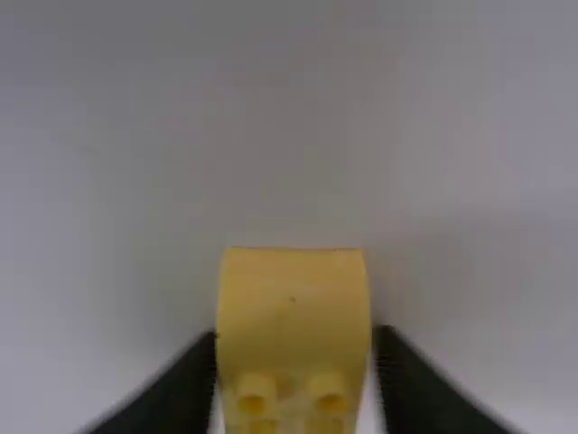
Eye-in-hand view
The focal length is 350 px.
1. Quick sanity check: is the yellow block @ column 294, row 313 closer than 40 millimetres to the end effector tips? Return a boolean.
true
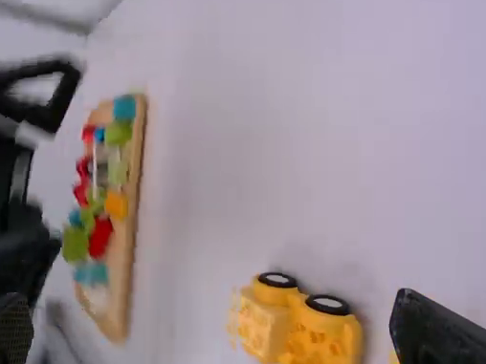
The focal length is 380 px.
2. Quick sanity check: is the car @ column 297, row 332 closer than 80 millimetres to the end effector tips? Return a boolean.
false
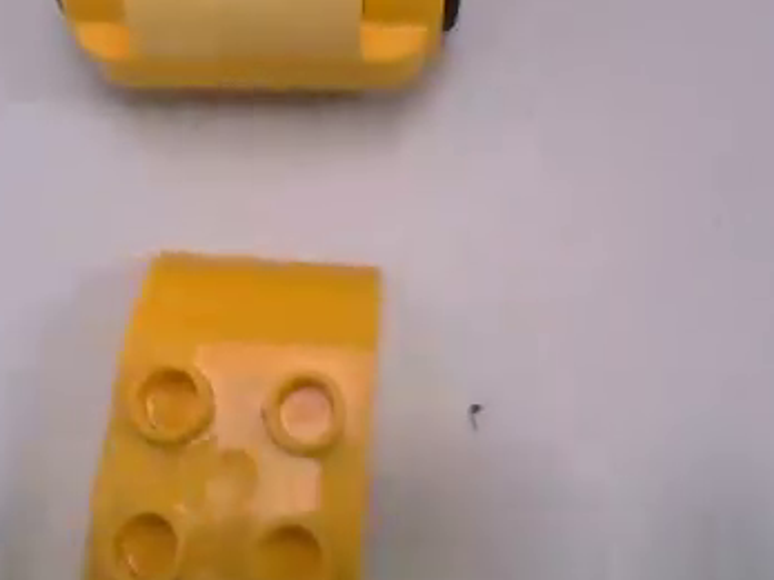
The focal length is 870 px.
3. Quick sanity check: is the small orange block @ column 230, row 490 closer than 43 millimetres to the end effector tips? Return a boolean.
true
